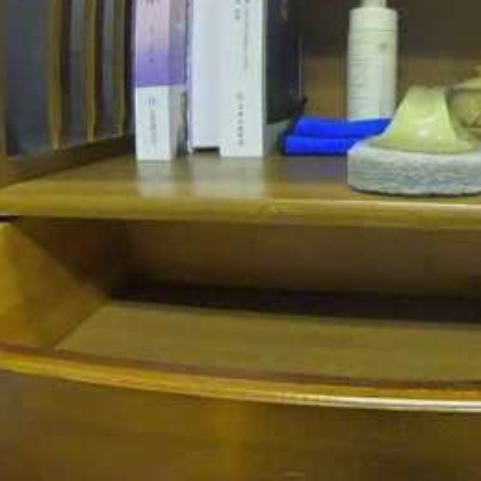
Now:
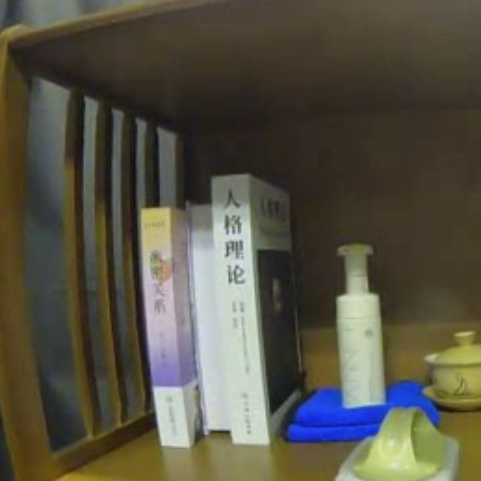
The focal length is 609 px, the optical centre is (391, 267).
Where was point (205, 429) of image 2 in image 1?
[189, 146]
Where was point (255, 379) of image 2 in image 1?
[253, 81]
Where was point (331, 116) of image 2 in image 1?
out of view
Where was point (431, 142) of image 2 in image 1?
out of view
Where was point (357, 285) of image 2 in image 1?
out of view
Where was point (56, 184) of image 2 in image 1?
out of view
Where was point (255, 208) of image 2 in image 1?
out of view
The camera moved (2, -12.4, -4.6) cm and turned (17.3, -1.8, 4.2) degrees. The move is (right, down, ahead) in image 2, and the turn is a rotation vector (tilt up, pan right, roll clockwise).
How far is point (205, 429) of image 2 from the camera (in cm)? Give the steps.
Same point in image 1: (189, 146)
Lens distortion: too large to triangulate
Depth by eye ≈ 52.4 cm
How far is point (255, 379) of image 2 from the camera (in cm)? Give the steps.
Same point in image 1: (253, 81)
Lens distortion: too large to triangulate
Depth by eye ≈ 50.5 cm
